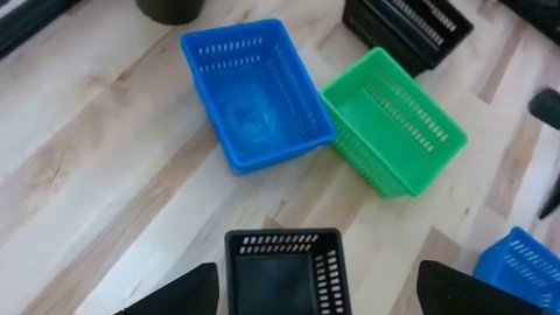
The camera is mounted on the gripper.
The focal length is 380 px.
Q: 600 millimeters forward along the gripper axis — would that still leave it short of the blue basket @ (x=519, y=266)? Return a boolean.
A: False
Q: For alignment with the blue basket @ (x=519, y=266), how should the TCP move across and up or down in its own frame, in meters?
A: right: 0.277 and down: 0.162
